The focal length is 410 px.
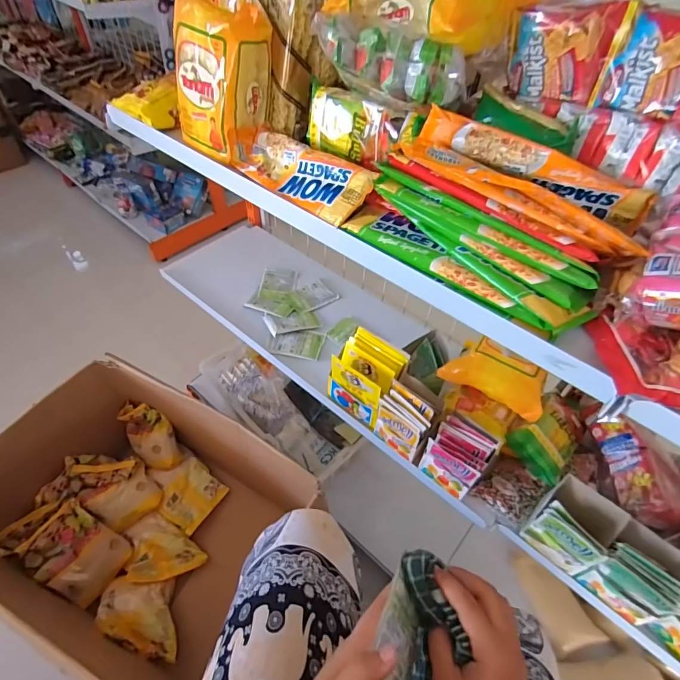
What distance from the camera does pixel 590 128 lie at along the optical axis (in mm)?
441

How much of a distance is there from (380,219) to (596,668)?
1.003 metres

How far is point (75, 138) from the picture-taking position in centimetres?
209.0

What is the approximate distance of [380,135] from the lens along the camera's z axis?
0.518m

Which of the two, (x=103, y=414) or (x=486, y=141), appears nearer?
(x=486, y=141)

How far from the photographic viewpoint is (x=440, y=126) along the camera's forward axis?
1.435ft

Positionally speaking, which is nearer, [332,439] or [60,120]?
[332,439]

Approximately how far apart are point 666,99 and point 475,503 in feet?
1.799

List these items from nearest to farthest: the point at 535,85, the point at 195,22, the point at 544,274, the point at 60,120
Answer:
the point at 544,274, the point at 535,85, the point at 195,22, the point at 60,120

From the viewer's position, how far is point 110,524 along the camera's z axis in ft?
3.125

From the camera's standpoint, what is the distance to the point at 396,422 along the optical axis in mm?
639

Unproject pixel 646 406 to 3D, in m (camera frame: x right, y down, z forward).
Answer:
(0.266, 0.058, 0.358)

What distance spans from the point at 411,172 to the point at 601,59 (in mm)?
216

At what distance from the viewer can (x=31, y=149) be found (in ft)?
7.281

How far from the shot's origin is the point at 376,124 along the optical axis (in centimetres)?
51.7

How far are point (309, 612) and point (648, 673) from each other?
79.3 centimetres

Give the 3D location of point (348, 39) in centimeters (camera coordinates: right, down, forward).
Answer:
(0.9, -32.5, 44.6)

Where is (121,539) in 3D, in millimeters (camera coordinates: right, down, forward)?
(-500, 456, 943)

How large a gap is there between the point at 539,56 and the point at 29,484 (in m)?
1.166

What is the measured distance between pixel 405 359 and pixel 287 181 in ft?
1.064

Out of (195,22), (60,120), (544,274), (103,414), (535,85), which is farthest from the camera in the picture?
(60,120)

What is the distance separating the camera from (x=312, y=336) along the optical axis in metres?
0.845

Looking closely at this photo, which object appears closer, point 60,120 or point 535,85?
point 535,85
